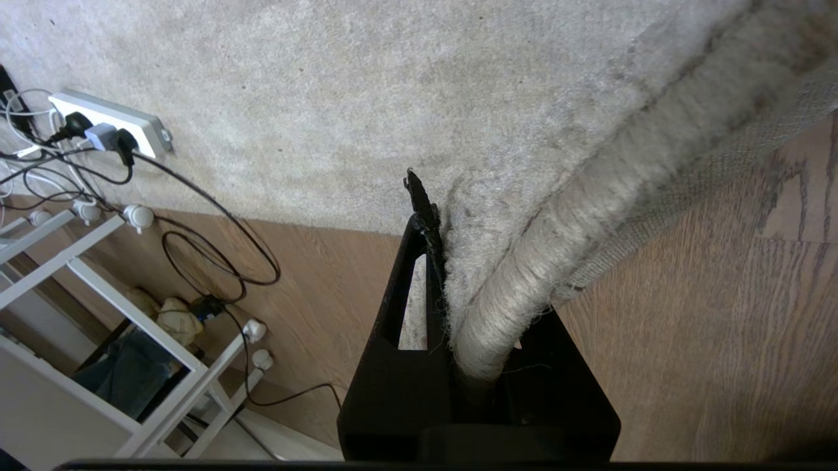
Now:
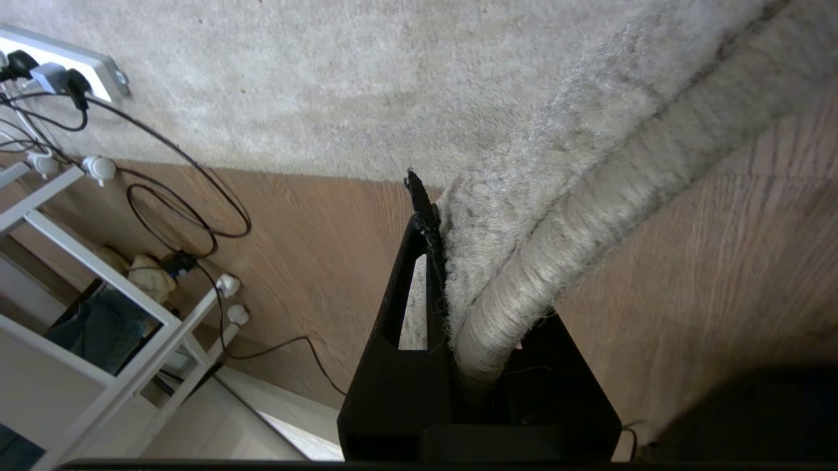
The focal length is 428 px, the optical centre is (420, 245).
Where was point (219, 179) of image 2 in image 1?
[252, 230]
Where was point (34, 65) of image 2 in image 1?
[88, 126]
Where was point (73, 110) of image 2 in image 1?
[119, 164]
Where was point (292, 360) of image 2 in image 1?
[314, 406]
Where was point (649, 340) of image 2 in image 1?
[692, 404]
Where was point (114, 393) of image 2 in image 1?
[139, 441]
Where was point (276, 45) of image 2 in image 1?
[314, 109]
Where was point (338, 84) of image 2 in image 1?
[373, 146]
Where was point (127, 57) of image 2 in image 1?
[173, 118]
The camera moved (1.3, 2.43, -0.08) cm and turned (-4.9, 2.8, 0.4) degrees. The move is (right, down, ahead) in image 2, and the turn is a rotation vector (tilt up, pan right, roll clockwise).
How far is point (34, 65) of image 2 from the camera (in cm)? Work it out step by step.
Match in image 1: (88, 126)
Lens distortion: small
Without the rotation = (88, 126) rotated by (4.9, -2.8, -0.4) degrees = (42, 82)
Shift in y = 82 − 65 = 17 px
Pixels from centre = 82 − 245 = -163 px
Depth = (focal length × move down − pixels from centre × move ahead) ÷ shift = (428 × 2.43 − (-163) × (-0.08)) ÷ 17 = (1040.04 − 13.04) ÷ 17 = 1027 ÷ 17 = 60.4 cm
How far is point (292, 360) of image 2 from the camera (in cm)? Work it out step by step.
Match in image 1: (314, 406)
Lens distortion: small
Without the rotation = (314, 406) rotated by (4.9, -2.8, -0.4) degrees = (296, 368)
Shift in y = 368 − 360 = 8 px, too small to triangulate
Estimated depth ≈ 128.8 cm
